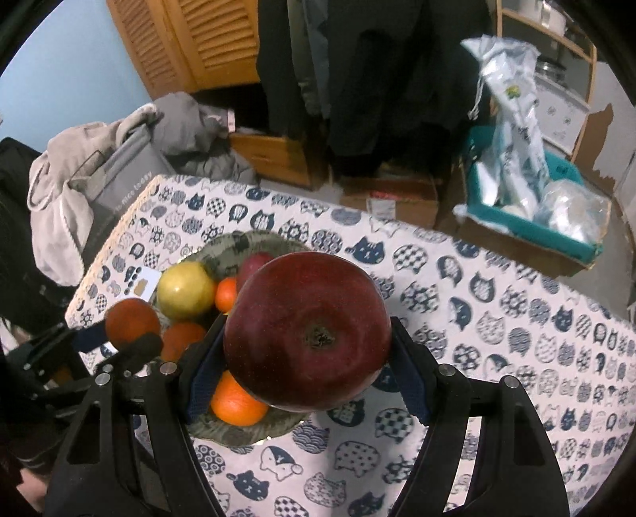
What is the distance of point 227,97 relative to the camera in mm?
783

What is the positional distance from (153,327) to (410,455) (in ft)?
0.818

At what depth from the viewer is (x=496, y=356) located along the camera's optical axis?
194mm

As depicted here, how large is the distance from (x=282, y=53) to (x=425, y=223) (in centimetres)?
54.4

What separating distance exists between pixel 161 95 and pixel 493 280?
122.1 cm

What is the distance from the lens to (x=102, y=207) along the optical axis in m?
0.391

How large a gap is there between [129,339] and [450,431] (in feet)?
0.592

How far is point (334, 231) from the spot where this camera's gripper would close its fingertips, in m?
0.197

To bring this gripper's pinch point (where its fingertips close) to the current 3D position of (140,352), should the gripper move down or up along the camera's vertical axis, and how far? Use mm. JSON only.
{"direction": "down", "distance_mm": 25}

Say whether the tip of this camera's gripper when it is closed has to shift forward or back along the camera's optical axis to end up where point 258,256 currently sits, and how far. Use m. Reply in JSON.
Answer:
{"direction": "forward", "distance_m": 0.114}

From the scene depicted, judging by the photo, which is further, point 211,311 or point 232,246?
point 232,246

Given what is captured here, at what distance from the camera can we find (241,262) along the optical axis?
332 mm

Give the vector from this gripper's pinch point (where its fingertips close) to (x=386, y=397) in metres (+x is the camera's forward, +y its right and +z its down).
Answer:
(0.063, 0.072, 0.093)

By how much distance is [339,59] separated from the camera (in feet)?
1.026

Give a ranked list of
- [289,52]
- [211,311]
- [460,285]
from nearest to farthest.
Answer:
1. [460,285]
2. [211,311]
3. [289,52]

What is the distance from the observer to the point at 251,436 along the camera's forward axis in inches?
6.98

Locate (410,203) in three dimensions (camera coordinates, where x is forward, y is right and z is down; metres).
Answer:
(0.582, 0.264, -0.137)

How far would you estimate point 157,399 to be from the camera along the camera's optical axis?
53 mm

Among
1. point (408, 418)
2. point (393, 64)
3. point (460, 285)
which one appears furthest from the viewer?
point (393, 64)

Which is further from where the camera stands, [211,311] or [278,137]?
[278,137]

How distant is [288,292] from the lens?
82 mm

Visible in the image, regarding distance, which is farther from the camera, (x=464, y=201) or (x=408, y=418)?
(x=464, y=201)

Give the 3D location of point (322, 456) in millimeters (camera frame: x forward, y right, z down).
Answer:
(175, 14, 189)

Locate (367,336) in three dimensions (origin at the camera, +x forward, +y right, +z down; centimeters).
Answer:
(8.1, 2.1, 2.7)

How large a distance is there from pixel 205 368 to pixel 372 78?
460 millimetres

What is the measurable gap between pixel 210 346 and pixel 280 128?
575 mm

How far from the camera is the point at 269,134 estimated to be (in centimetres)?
76.2
